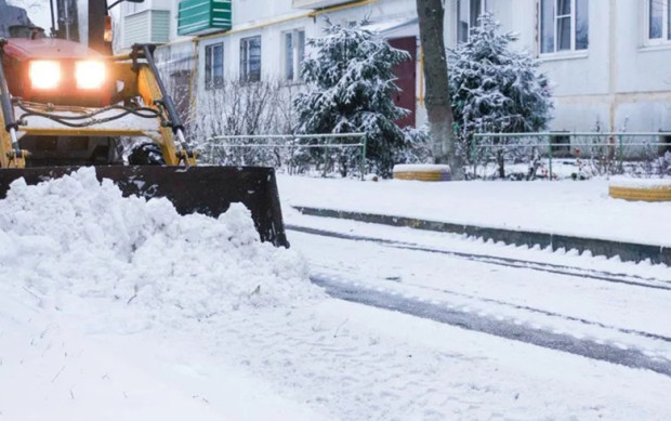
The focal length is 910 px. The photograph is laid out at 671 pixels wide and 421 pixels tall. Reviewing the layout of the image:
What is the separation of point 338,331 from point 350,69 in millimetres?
12981

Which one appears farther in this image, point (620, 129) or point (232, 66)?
point (232, 66)

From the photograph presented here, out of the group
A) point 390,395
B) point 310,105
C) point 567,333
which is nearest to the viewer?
point 390,395

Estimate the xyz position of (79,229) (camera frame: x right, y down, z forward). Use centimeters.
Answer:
(-161, 12, 573)

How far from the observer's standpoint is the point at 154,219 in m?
6.10

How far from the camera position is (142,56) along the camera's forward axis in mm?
8195

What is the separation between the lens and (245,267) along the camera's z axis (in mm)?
6059

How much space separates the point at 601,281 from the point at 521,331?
6.74 ft

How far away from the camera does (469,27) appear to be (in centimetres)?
2308

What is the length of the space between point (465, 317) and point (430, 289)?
0.98 metres

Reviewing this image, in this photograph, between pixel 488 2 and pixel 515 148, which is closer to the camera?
pixel 515 148

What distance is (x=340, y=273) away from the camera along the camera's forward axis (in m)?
7.34

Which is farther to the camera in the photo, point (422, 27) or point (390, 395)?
point (422, 27)

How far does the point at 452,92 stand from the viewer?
18.1 metres

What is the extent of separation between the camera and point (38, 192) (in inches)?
232

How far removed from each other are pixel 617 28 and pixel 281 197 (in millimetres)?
9319

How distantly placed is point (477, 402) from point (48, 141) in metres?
5.13

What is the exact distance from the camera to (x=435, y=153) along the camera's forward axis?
52.0 feet

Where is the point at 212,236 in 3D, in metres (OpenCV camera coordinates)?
(-0.84, 0.18, 6.19)

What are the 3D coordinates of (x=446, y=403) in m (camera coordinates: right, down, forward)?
(0.48, 0.84, 3.96)

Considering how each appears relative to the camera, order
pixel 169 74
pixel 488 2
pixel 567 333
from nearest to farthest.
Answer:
pixel 567 333
pixel 488 2
pixel 169 74

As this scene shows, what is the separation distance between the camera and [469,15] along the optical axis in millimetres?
23125

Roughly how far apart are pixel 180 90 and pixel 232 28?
8.38 meters
